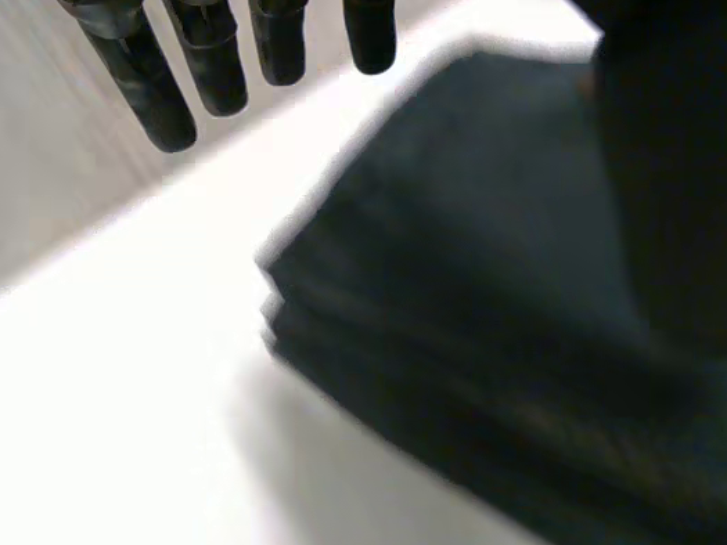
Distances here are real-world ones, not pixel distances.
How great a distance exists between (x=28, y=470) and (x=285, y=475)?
15.1 cm

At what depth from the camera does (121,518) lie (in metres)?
0.217

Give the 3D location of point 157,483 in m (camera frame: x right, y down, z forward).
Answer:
(-0.084, 0.086, 0.224)

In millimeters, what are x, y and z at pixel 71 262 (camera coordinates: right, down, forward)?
(-283, -10, 535)

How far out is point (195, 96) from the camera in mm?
619

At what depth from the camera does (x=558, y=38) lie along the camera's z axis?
0.453m

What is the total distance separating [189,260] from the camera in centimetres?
40.1

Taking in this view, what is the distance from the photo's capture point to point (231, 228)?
0.416 m

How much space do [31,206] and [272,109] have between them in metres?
0.285

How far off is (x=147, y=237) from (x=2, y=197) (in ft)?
0.576

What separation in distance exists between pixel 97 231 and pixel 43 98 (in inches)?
5.48

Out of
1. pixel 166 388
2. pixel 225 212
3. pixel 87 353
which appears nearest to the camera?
pixel 166 388

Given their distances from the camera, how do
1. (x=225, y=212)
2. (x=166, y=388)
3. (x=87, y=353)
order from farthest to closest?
(x=225, y=212), (x=87, y=353), (x=166, y=388)

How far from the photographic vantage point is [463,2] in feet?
2.519

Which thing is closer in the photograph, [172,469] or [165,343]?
[172,469]

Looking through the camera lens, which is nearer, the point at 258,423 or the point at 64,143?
the point at 258,423

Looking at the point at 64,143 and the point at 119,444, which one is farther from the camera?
the point at 64,143

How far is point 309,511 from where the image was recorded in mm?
188

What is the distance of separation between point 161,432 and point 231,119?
0.476m

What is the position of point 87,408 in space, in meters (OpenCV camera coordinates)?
(-0.145, 0.072, 0.292)

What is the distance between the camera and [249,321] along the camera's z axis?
0.296 m

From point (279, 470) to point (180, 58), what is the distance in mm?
530

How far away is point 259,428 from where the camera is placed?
22.8 centimetres
